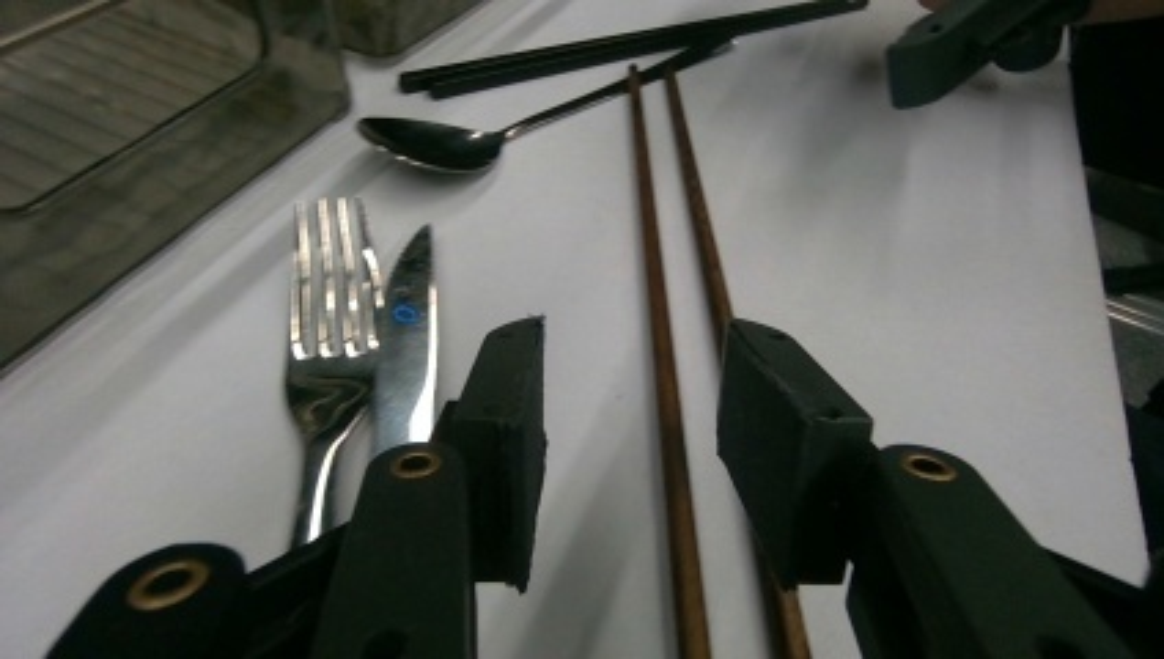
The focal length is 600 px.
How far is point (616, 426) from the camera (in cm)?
15.1
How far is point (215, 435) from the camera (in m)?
0.139
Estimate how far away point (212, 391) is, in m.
0.146
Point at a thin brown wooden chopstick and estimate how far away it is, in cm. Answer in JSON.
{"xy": [676, 481], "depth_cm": 14.0}
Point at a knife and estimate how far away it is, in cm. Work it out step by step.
Position in the image: (404, 369)
Edges: (382, 340), (435, 340)
Size in the image = 435 - 382 = 53 px
True size: about 1.3 cm
Distance = focal length * true size / size in the image = 600 * 1.3 / 53 = 14.7 cm
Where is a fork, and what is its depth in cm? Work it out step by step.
Position in the image: (336, 284)
Edges: (286, 370), (371, 374)
Size in the image = sqrt((371 - 286)^2 + (374 - 370)^2) = 85 px
True size: about 2.2 cm
Distance = focal length * true size / size in the image = 600 * 2.2 / 85 = 15.5 cm
